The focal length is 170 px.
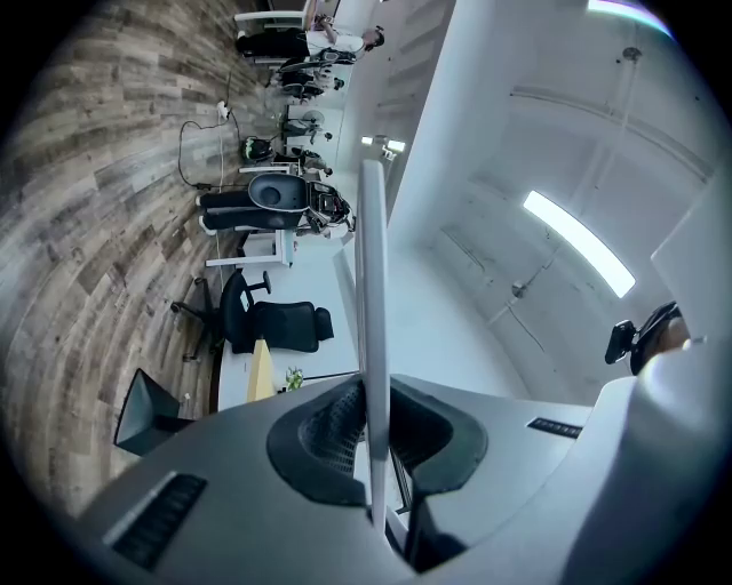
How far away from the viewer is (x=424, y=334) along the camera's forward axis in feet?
5.600

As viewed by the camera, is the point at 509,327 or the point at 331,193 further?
the point at 509,327

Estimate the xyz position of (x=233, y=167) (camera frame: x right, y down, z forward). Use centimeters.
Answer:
(-160.7, -149.3, 151.9)

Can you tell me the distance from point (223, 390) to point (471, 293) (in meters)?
2.978

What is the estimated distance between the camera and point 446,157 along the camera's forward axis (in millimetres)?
1811

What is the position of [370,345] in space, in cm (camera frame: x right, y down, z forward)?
(0.2, 2.5, 7.6)

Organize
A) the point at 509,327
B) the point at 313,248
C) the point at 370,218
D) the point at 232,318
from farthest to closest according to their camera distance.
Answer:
the point at 313,248, the point at 509,327, the point at 232,318, the point at 370,218

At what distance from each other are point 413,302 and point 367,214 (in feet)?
6.516

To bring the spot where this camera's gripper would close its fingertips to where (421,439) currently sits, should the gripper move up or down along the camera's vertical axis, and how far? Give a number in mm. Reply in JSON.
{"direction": "down", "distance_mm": 19}

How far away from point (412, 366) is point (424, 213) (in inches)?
84.49

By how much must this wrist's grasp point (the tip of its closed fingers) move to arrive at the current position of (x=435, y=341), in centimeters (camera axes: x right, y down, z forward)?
(70.2, 47.6, 156.3)

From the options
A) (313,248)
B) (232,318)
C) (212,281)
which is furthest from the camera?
(313,248)

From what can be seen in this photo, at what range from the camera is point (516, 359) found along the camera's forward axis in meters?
1.560

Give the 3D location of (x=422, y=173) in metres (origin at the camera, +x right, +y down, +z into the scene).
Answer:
(0.732, -1.530, 1.940)

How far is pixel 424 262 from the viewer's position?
259.3cm

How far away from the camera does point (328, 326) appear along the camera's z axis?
1.586m

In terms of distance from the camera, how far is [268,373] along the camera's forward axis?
0.652m

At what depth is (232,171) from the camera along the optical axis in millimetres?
1515

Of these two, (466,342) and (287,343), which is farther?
(466,342)

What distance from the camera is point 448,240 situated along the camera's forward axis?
2.509 meters

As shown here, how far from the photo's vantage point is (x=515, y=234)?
1.668 m

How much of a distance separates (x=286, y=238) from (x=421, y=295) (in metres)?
1.633

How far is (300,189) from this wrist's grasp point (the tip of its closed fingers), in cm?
139.8

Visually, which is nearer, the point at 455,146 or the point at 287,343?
the point at 287,343

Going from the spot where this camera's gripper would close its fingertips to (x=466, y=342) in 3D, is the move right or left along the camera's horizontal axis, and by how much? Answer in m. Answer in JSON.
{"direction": "right", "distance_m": 1.106}

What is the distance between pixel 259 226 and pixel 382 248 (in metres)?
1.582

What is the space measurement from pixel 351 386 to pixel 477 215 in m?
2.871
